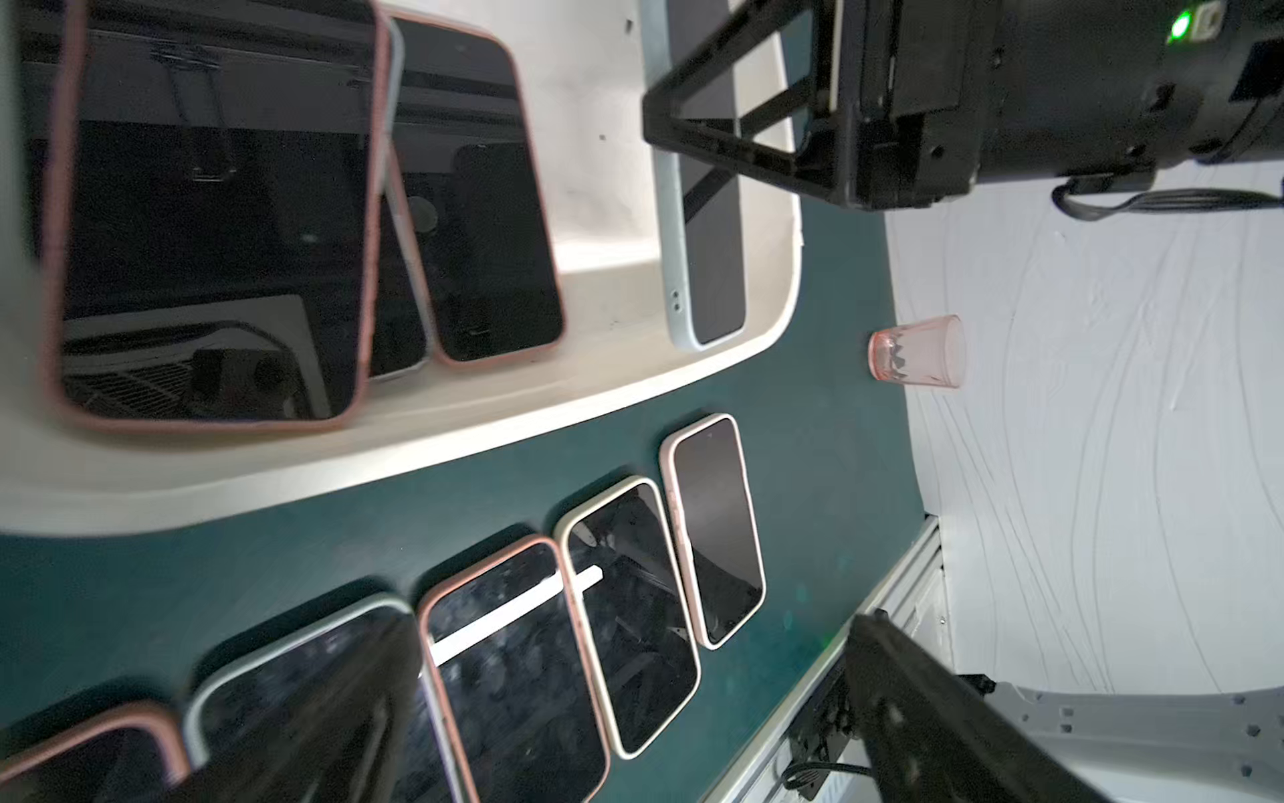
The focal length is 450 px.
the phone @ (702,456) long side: 6.0 inches.
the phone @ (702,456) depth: 12.8 inches.
